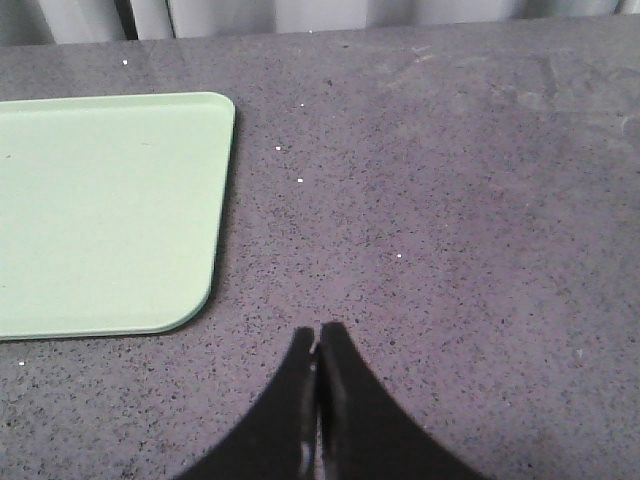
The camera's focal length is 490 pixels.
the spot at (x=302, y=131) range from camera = 46.2 cm.
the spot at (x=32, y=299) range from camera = 34.5 cm.
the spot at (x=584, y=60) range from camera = 52.0 cm.
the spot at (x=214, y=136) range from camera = 45.8 cm.
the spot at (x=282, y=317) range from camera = 33.0 cm.
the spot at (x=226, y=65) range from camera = 54.4 cm.
